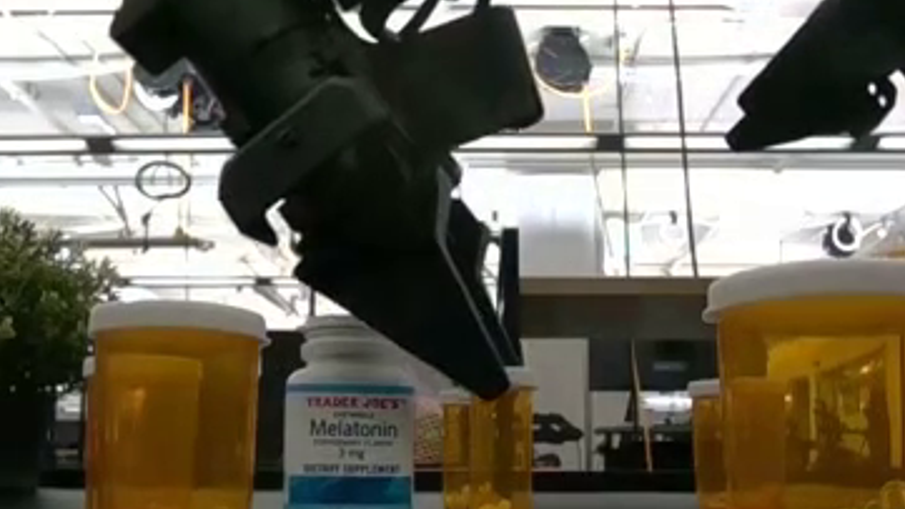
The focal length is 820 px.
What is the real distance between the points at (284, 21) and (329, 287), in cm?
11.0
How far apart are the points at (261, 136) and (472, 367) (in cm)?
10.1
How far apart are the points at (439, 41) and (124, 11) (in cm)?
13.1
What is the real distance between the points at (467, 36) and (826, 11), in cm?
17.2
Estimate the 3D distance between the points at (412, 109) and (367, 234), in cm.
6.1
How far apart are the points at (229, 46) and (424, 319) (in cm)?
13.2
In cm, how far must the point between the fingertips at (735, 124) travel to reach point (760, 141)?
2.7
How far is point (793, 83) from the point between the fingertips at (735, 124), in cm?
3.9
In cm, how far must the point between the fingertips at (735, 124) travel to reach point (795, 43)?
4.7
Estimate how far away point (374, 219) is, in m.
0.262
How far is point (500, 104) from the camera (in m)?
0.312
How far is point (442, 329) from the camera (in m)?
0.278
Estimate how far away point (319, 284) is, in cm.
27.2
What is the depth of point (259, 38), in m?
0.304
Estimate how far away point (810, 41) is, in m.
0.361
